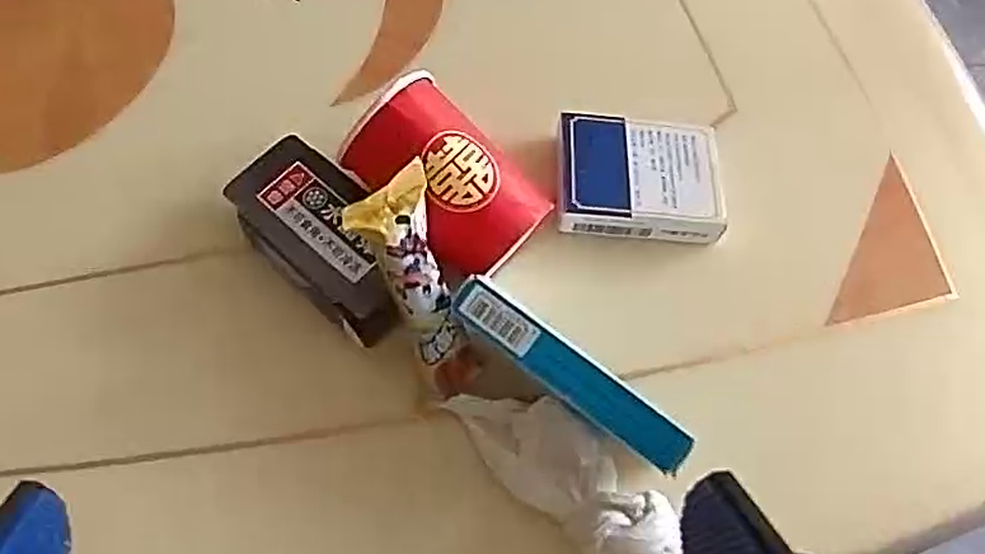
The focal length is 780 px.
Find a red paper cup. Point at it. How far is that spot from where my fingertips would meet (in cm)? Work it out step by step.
Where the fingertips would meet: pixel (381, 477), depth ~ 13.1 cm
Red paper cup: pixel (483, 205), depth ~ 33.1 cm
Forward = object depth - fingertip depth = 33.1 - 13.1 = 20.0 cm
Right of the fingertips ~ 4.3 cm
Down from the fingertips ~ -6.4 cm
Distance = sqrt(forward**2 + right**2 + down**2) = sqrt(20.0**2 + 4.3**2 + (-6.4)**2) = 21.4 cm
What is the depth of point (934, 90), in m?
0.42
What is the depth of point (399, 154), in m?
0.33
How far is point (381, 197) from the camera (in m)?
0.30
